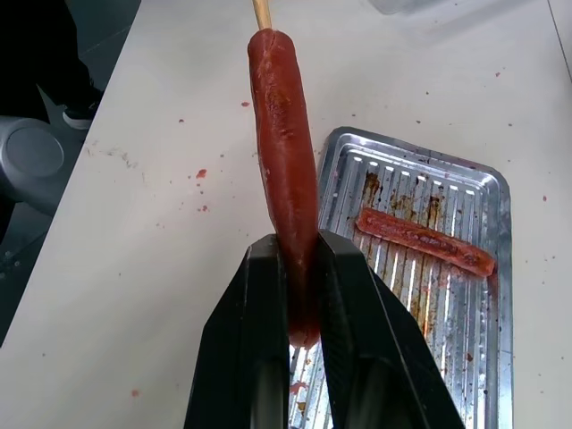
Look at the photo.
the point at 317,18 z distance from camera: 0.338 meters
farther target (the point at 199,196, the point at 292,231): The point at 199,196
the point at 388,37 z distance from camera: 0.335 meters
lens-to-point at 280,106 distance: 0.097 meters
the point at 408,214 distance to camera: 0.253 meters
